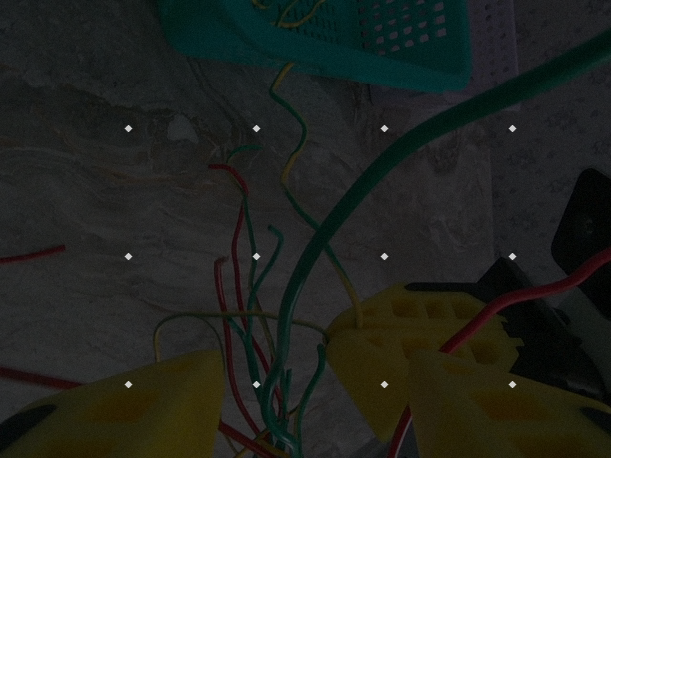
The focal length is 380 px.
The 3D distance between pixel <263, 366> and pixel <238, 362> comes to 22 mm.
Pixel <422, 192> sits 473 mm from the camera.
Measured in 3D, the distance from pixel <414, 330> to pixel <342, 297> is 220 mm.
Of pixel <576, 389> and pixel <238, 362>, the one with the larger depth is pixel <238, 362>.
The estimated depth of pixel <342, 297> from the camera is 353 mm.
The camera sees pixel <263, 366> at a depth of 281 mm.
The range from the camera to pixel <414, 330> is 135 mm.
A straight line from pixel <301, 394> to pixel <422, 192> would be 287 mm long.
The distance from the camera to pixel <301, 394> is 312 mm.
